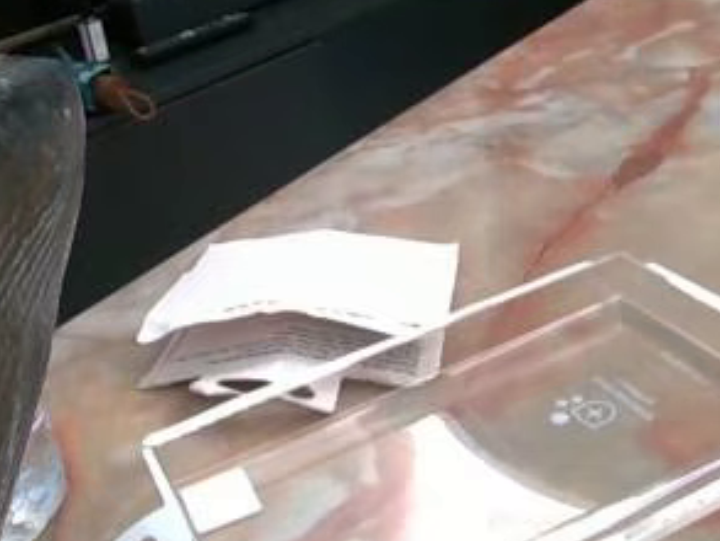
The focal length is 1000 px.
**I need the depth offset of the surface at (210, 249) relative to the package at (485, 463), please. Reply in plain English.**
Behind the package at (485, 463), at a greater camera distance, sits the surface at (210, 249), by 12 centimeters.

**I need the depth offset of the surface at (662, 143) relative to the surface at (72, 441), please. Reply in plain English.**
Behind the surface at (72, 441), at a greater camera distance, sits the surface at (662, 143), by 13 centimeters.

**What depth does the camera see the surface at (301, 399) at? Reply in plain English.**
The surface at (301, 399) sits 32 centimeters from the camera.

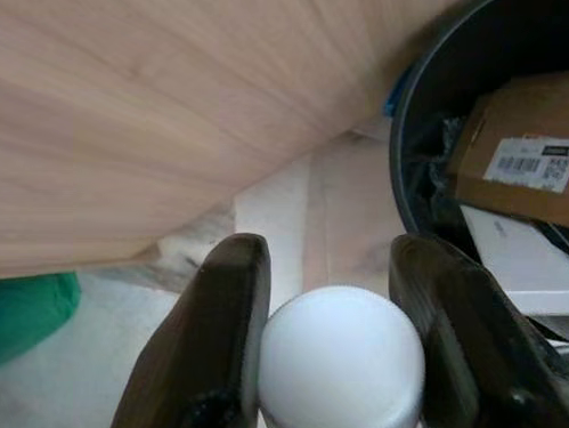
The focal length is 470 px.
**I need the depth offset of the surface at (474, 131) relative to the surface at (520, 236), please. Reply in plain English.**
Behind the surface at (520, 236), at a greater camera distance, sits the surface at (474, 131), by 10 centimeters.

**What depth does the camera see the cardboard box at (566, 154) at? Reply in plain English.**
The cardboard box at (566, 154) sits 38 centimeters from the camera.

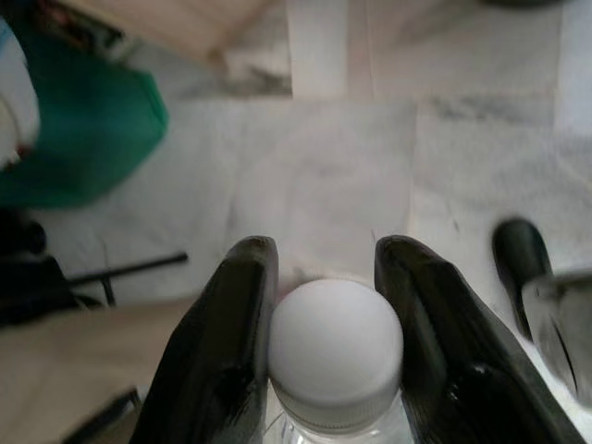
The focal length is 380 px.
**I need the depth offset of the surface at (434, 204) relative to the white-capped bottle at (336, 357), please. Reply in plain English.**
Behind the white-capped bottle at (336, 357), at a greater camera distance, sits the surface at (434, 204), by 56 centimeters.

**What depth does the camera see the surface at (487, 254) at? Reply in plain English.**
The surface at (487, 254) sits 60 centimeters from the camera.

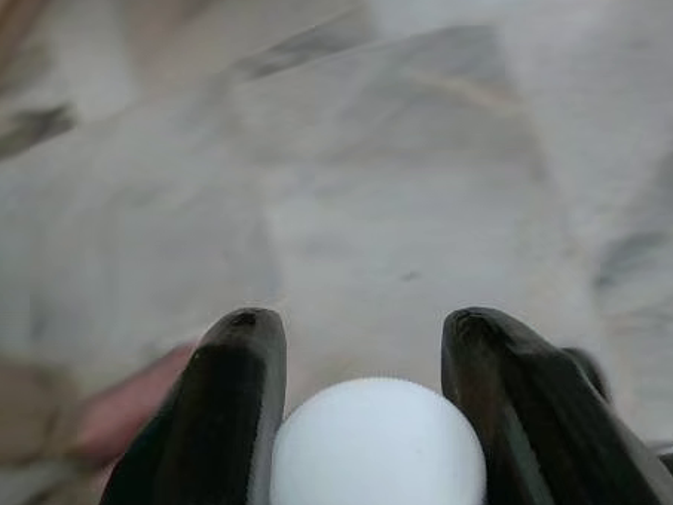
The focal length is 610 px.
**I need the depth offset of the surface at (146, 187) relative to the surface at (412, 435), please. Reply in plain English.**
Behind the surface at (412, 435), at a greater camera distance, sits the surface at (146, 187), by 75 centimeters.

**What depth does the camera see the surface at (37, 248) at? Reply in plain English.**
The surface at (37, 248) sits 85 centimeters from the camera.

